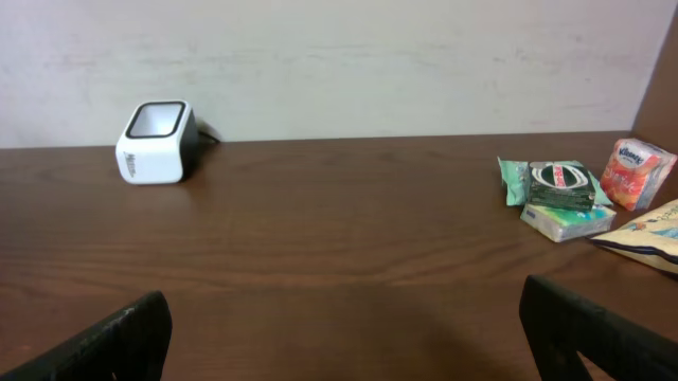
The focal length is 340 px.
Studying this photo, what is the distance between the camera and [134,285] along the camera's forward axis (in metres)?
0.33

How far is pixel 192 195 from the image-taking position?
0.47 m

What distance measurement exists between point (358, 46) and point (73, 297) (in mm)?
487

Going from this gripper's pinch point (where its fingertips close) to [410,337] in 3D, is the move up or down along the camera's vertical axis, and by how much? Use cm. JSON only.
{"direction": "down", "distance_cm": 8.4}

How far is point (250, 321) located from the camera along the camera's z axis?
0.951 ft

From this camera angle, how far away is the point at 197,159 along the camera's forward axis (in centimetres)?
56.4

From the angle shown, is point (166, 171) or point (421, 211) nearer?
point (421, 211)

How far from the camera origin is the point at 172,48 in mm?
538

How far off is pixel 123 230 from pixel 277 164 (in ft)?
0.74

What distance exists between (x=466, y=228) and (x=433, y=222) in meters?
0.04

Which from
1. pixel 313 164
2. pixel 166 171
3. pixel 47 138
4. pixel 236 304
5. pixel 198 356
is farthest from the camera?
pixel 47 138

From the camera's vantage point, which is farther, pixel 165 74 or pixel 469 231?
pixel 165 74

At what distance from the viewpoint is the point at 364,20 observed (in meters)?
0.53

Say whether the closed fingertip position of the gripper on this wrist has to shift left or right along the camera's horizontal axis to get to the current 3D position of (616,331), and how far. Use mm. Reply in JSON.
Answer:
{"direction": "right", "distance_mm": 52}

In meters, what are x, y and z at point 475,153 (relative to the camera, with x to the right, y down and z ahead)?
(0.227, -0.057, 0.559)

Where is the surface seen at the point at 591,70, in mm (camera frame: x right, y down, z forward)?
(430, -199, 572)

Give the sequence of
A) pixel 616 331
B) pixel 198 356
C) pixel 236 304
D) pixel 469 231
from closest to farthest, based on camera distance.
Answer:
pixel 616 331 → pixel 198 356 → pixel 236 304 → pixel 469 231

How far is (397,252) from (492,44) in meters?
0.40

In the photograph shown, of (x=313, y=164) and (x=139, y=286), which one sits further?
(x=313, y=164)

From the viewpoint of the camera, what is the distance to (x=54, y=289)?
12.80 inches

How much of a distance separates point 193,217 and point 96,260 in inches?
4.21

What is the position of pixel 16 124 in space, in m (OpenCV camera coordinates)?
(-0.558, -0.113, 0.595)

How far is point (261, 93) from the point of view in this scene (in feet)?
1.90

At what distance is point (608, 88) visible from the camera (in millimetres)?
588

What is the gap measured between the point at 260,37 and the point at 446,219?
39.1 centimetres

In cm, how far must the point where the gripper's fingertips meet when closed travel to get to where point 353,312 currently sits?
21.5

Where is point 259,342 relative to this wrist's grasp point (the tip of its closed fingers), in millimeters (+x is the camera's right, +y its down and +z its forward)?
(-61, 88, 178)
